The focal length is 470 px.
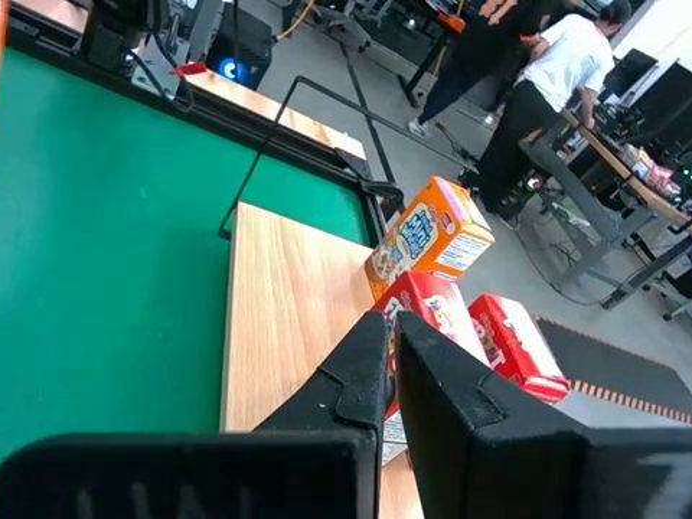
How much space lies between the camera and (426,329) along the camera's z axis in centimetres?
9.4

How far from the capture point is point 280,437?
3.5cm

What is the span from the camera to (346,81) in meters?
3.642

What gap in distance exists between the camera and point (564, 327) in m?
2.788

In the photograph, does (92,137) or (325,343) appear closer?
(325,343)

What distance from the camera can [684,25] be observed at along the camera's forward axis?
370.5 centimetres

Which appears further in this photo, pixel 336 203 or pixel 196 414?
pixel 336 203

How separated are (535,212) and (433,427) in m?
3.995

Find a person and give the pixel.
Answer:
[552,87]

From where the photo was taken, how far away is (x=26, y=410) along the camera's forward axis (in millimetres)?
276

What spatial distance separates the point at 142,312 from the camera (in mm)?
363

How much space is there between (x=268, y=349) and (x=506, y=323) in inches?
6.65

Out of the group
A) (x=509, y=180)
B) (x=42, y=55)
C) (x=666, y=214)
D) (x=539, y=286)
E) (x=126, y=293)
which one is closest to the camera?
(x=126, y=293)

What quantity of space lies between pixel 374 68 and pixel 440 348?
4593 millimetres

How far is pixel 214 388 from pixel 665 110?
4.098 meters

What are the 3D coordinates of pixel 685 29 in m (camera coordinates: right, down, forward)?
(2.761, -1.867, 3.701)

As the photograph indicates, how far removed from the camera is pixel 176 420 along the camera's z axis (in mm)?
318

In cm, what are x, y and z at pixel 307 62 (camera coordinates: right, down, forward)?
(-28.0, -146.1, 346.8)
